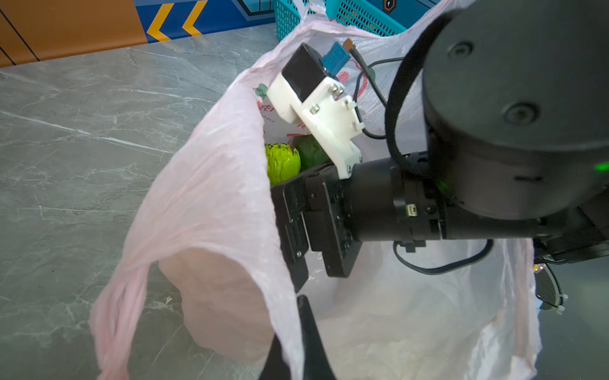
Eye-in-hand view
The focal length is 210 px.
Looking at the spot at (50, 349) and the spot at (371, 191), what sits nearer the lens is the spot at (371, 191).
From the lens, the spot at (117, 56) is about 17.7 in away.
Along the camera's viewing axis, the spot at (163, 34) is 21.0 in out.
